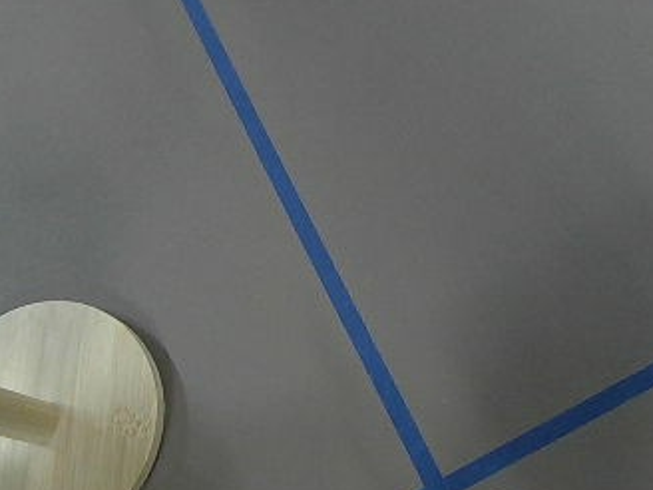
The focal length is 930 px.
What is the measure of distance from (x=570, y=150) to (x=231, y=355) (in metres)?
0.207

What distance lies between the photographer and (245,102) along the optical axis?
0.535m

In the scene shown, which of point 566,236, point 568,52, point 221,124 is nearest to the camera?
point 566,236

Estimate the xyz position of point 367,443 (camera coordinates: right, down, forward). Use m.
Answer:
(0.020, 0.098, 0.456)

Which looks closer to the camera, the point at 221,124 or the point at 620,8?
the point at 620,8

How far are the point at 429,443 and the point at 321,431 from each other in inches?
2.16

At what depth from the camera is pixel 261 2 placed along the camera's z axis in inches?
21.82

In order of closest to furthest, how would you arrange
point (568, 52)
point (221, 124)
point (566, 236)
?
point (566, 236) < point (568, 52) < point (221, 124)

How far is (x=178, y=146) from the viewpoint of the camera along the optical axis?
21.13 inches

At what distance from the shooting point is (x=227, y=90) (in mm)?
541

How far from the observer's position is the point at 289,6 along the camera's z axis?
548 mm

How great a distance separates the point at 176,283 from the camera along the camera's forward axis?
51.0cm

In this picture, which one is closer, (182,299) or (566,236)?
(566,236)

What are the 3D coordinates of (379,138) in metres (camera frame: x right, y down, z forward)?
(0.029, -0.058, 0.507)

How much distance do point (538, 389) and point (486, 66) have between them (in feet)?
0.590

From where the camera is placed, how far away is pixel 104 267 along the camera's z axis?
524 mm

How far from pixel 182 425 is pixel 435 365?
0.440ft

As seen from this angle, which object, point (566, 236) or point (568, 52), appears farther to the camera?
point (568, 52)

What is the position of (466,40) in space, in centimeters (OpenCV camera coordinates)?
(7.8, -11.3, 51.3)

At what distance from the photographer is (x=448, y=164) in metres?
0.492

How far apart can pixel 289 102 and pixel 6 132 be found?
0.560 ft

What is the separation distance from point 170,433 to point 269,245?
11.0cm

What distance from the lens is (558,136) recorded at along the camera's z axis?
1.580 feet
